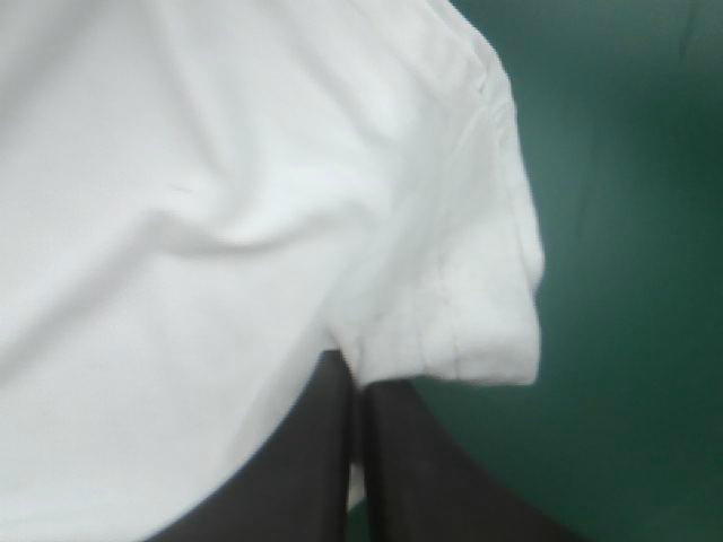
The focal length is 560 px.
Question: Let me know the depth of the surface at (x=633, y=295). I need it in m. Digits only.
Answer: 0.240

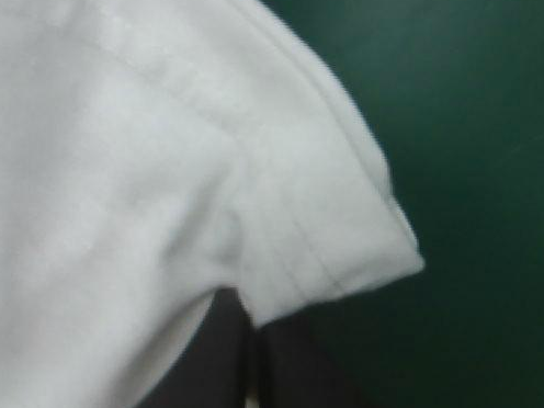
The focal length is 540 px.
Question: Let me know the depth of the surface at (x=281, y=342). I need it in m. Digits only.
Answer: 0.093

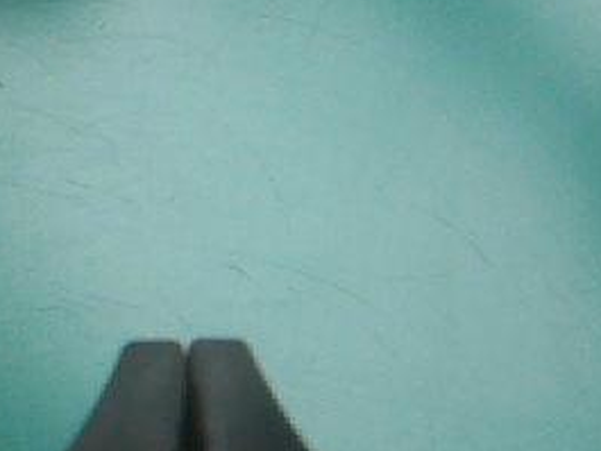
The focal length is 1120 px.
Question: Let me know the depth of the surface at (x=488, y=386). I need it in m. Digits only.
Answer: 0.389

